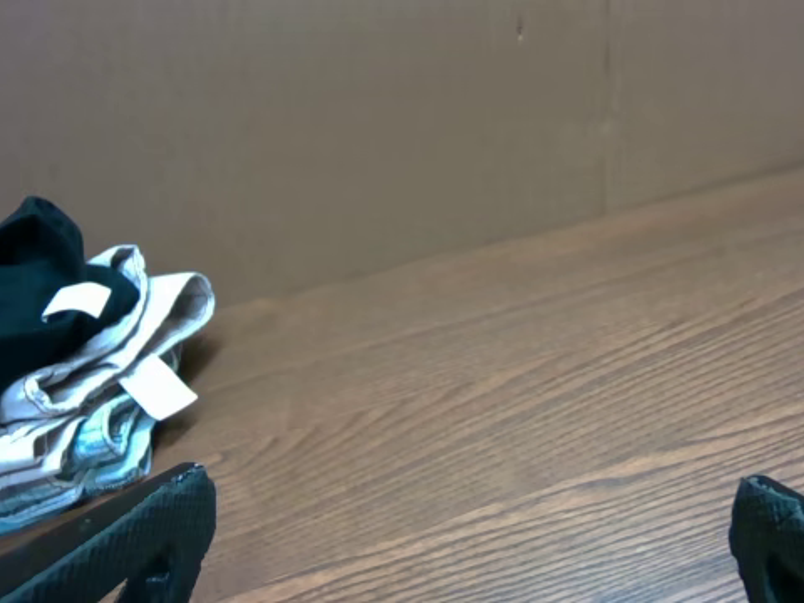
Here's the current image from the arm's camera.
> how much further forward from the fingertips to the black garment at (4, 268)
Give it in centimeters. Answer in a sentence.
Along the tool axis, the black garment at (4, 268) sits beyond the tool tip by 26.6cm.
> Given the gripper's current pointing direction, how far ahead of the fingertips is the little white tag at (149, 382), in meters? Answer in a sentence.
Counting only the direction the gripper points, the little white tag at (149, 382) is ahead of the jaw tips by 0.254m.
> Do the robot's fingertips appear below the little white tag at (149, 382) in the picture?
Yes.
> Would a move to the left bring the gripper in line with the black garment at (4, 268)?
Yes
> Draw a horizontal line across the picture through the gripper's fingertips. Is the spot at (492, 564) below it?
Yes.
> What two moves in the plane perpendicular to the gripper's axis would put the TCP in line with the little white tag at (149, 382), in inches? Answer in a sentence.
The sideways and vertical offset from the gripper's axis to the little white tag at (149, 382) is 9.3in left and 5.9in down.
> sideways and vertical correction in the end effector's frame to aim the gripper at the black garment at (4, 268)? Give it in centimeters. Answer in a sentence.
To line the gripper up with the black garment at (4, 268) in its own frame, it should move 32.0cm left and 6.7cm down.
